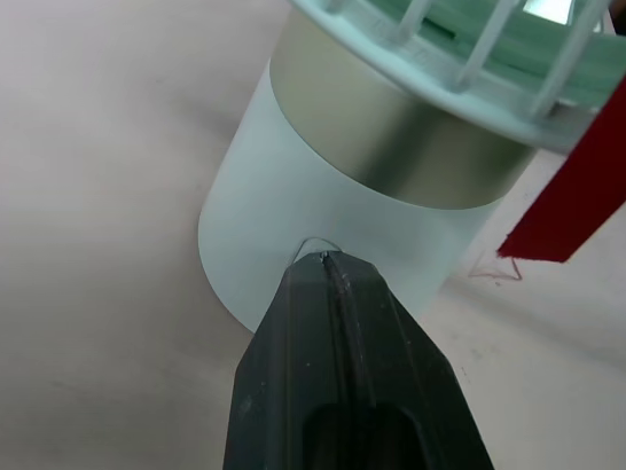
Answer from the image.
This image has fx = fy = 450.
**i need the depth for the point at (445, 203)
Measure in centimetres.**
9.9

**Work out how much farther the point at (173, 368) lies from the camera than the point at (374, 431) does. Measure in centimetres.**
6.2

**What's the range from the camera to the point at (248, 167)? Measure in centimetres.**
11.5

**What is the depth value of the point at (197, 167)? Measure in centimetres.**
16.7

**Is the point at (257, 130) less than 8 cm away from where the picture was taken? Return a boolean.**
False

